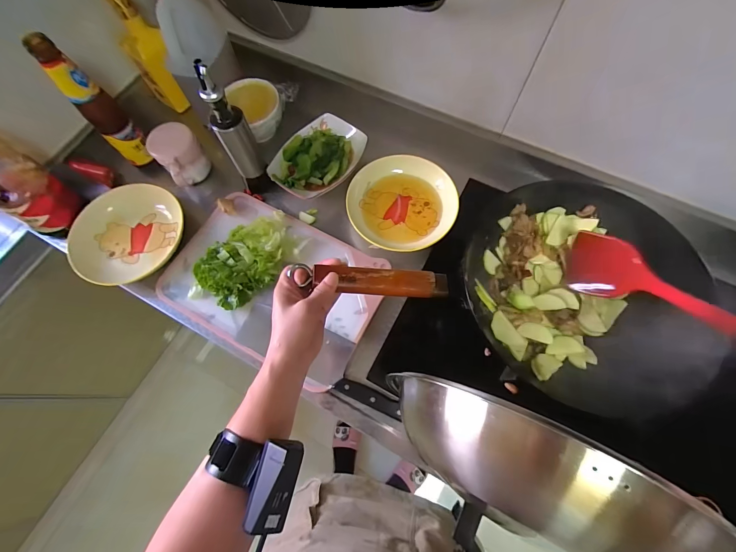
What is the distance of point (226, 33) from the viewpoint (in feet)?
2.098

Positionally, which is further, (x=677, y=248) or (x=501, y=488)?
(x=677, y=248)

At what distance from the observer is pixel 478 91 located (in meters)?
0.564

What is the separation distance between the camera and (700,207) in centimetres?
55.9

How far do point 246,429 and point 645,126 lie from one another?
72.1 cm

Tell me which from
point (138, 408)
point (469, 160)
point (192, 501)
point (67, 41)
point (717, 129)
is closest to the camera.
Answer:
point (192, 501)

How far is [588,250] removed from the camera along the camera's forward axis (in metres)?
0.441

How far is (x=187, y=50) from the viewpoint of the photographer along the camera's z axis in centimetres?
56.7

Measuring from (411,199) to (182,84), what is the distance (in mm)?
497

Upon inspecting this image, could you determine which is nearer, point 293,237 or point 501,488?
point 501,488

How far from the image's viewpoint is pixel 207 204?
68.0 cm

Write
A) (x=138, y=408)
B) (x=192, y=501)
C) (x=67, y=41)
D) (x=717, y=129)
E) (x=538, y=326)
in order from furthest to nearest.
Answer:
(x=138, y=408) → (x=67, y=41) → (x=717, y=129) → (x=538, y=326) → (x=192, y=501)

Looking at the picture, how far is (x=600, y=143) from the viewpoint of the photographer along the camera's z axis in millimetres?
566

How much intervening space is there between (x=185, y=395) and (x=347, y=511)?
1265 millimetres

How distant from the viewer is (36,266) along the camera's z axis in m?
0.752

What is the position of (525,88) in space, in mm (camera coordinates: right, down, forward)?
(258, -306, 533)

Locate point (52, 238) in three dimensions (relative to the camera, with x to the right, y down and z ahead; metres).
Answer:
(-0.594, -0.071, 0.614)

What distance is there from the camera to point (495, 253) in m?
0.504

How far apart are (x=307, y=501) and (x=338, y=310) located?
0.312 meters

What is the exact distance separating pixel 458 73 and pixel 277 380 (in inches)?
22.45

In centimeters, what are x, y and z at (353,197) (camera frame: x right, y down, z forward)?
(-2.8, -14.6, 60.6)

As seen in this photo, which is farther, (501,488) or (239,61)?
(239,61)

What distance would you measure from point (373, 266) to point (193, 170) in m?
0.405
